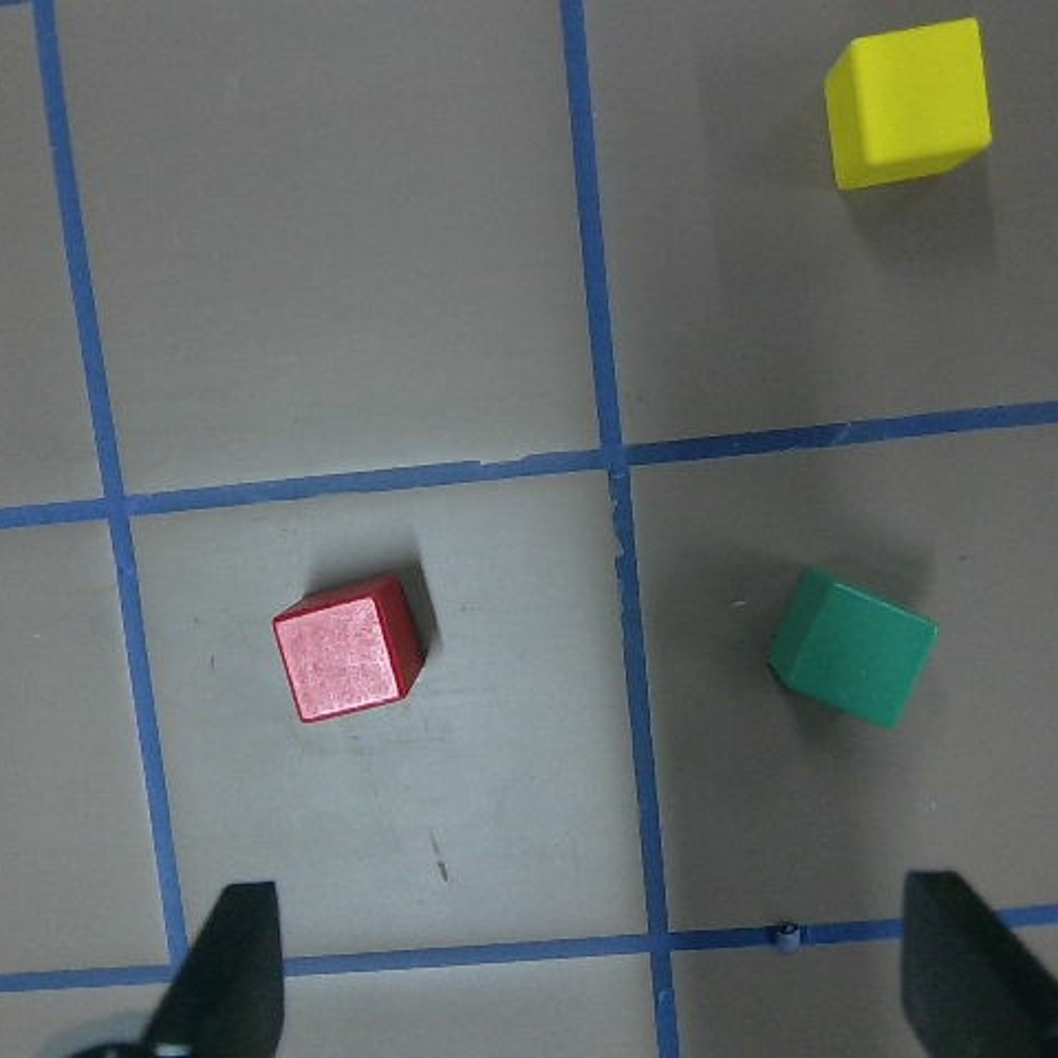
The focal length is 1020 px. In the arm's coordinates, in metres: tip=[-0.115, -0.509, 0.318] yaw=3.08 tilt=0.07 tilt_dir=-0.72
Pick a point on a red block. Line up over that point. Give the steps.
Red block: pixel (353, 655)
Where the gripper would land: (574, 605)
Error right in the image ≈ -0.095 m
Error up in the image ≈ -0.014 m
Image right, in the arm's axes = (cos(yaw), sin(yaw)) = (cos(3.08), sin(3.08)) = (-0.998, 0.062)
Image up, in the arm's axes = (-sin(yaw), cos(yaw)) = (-0.062, -0.998)
Move = error right * image right + error up * image up = -0.095 * (-0.998, 0.062) + (-0.014) * (-0.062, -0.998) = (0.096, 0.008) m
Target = tip + move = (-0.115, -0.509) + (0.096, 0.008) = (-0.019, -0.501) m
Distance to move = sqrt(0.096^2 + 0.008^2) = 0.096 m
Already lined up (within 0.02 m)? 0.096 >= 0.02, so no
